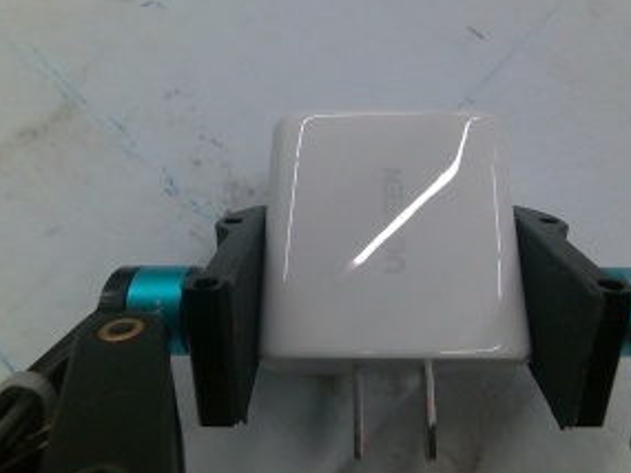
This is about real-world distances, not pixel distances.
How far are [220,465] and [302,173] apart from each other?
0.063 meters

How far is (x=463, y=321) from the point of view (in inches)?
2.83

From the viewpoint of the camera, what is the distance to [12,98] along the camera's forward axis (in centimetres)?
13.8

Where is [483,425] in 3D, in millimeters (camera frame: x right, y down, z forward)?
(35, 40, 98)

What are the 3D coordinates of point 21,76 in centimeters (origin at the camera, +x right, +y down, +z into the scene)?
(-8.3, -4.5, 14.1)

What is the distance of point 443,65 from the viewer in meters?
0.131

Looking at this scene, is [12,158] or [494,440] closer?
[494,440]

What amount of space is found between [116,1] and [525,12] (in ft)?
0.401

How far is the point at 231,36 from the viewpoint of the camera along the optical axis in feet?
0.460

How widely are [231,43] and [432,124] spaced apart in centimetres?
8.0

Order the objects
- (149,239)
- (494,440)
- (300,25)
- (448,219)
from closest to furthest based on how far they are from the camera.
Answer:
(448,219), (494,440), (149,239), (300,25)

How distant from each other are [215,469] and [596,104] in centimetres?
12.9

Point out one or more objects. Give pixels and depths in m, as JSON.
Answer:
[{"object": "glossy white plug-in charger", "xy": [388, 248], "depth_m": 0.075}]

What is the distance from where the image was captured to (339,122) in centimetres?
8.4

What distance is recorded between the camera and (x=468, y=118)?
8.3 centimetres

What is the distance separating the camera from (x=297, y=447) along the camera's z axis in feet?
0.327

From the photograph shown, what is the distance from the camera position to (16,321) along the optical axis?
0.114 m

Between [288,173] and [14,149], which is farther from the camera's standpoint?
[14,149]
